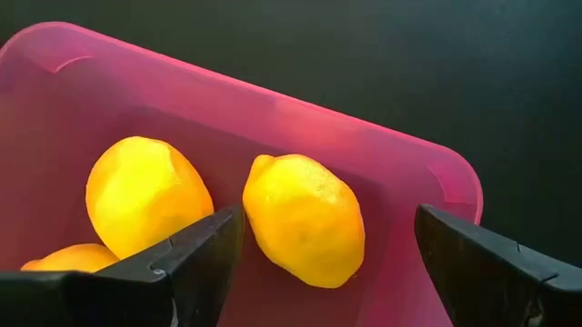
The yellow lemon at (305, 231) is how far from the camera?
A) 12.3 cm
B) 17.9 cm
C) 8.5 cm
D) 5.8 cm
A
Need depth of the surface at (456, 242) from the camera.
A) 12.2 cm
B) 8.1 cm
B
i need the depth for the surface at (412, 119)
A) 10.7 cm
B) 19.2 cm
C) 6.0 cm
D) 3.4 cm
B
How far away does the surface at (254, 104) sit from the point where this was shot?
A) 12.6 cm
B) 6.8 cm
A
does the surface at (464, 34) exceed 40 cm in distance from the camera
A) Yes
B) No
B
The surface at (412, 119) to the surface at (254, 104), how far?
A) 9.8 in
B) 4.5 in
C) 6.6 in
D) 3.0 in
B
